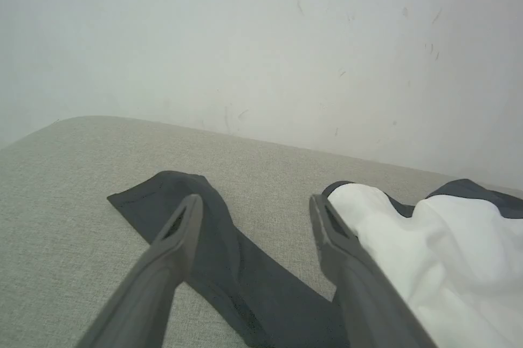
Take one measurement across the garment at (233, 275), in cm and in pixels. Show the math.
True size ≈ 5.8 cm
Edges: (208, 301), (259, 249)
Size in pixels = √((259 - 208)² + (301 - 249)²) = 73 px
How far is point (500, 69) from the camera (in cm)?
51.0
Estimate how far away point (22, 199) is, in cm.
26.9
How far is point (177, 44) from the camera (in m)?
0.528
